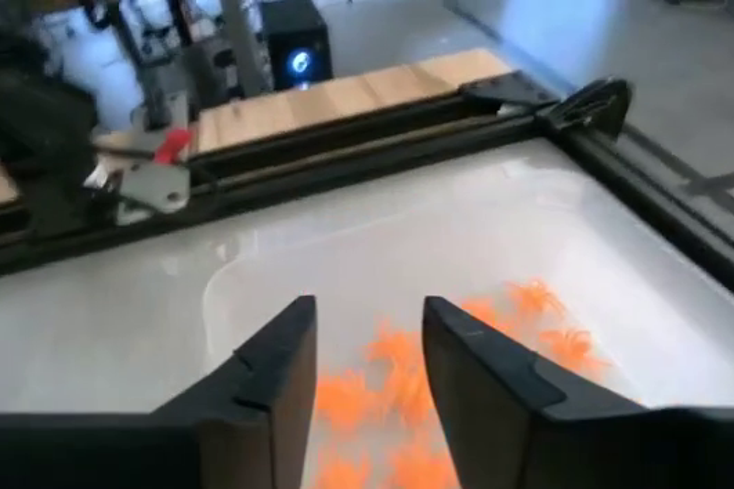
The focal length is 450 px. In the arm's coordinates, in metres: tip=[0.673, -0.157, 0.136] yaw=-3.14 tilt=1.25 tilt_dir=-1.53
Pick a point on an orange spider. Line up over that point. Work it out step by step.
Orange spider: at (344, 398)
Spot straight below the gripper: below the picture
Offset right in the picture ≈ -0.021 m
Offset up in the picture ≈ 0.050 m
Picture right, in the arm's axes = (cos(yaw), sin(yaw)) = (cos(-3.14), sin(-3.14)) = (-1.000, -0.002)
Picture up, in the arm's axes = (-sin(yaw), cos(yaw)) = (0.002, -1.000)
Move = offset right · picture right + offset up · picture up = -0.021 · (-1.000, -0.002) + 0.050 · (0.002, -1.000) = (0.021, -0.050) m
New position = tip + move = (0.673, -0.157) + (0.021, -0.050) = (0.694, -0.207) m
Distance to move = √(0.021² + (-0.050)²) = 0.054 m
Already lined up (within 0.02 m)? 0.054 ≥ 0.02, so no
